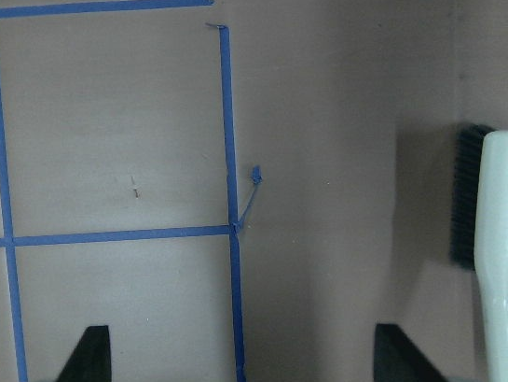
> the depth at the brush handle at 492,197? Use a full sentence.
From the viewpoint of this photo, the brush handle at 492,197 is 15.8 inches away.
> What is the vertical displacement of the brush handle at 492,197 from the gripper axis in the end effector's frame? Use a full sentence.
Viewed through the wrist-mounted camera, the brush handle at 492,197 is displaced vertically from the gripper's boresight by 0.5 inches up.
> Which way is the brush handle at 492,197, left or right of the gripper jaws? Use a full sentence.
The brush handle at 492,197 lies to the gripper's right.
